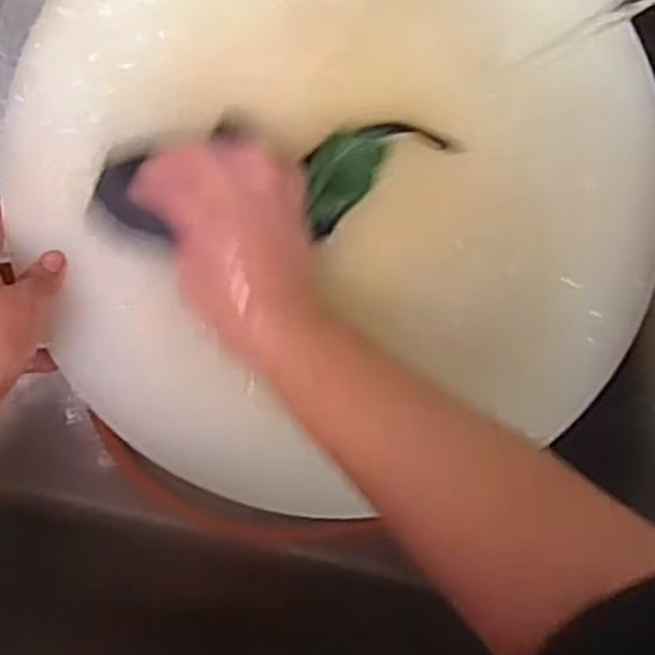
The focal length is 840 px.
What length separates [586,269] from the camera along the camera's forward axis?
53.6 cm

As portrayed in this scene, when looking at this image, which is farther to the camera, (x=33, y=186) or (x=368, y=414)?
(x=33, y=186)

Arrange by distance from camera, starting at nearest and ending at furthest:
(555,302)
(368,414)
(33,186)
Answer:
(368,414), (33,186), (555,302)

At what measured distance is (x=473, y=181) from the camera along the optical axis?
1.730 ft

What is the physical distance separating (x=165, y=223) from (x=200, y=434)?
134 millimetres

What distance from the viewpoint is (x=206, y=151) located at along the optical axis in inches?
18.44

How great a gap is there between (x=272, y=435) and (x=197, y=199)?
0.155 m

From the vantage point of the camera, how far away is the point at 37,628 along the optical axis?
60.8cm

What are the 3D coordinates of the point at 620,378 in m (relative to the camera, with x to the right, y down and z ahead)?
(0.188, 0.030, 0.553)

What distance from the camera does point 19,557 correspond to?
602mm

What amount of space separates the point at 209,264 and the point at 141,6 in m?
0.170

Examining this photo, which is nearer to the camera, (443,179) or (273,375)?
(273,375)

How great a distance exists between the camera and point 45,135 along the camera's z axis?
18.87 inches

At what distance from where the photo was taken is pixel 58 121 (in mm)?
480

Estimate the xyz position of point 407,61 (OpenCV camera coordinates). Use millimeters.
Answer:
(51, -170, 515)

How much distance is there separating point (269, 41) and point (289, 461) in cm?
25.6

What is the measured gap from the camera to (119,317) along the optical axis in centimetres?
50.9

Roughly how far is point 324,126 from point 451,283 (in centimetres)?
12.7

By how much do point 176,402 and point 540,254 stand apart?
0.244 m

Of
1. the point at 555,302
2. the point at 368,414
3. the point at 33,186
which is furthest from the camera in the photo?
the point at 555,302

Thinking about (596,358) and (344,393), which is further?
(596,358)

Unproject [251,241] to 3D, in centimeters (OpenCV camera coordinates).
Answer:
(-4.1, -4.8, 45.4)

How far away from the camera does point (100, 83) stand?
485 millimetres
